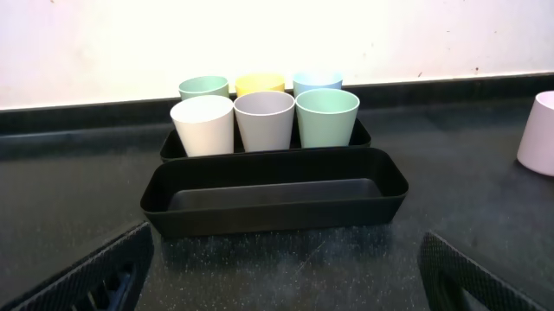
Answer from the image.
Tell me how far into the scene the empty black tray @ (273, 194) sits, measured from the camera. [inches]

Looks like 12.9 in.

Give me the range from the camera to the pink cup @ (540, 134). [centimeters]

The pink cup @ (540, 134) sits about 31.8 cm away.

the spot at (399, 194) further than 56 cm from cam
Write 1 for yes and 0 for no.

0

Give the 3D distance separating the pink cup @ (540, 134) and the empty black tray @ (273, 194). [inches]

The distance is about 12.4 in.

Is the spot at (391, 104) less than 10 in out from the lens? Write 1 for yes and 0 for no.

0

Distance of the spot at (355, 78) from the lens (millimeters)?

Roughly 472 mm from the viewpoint.

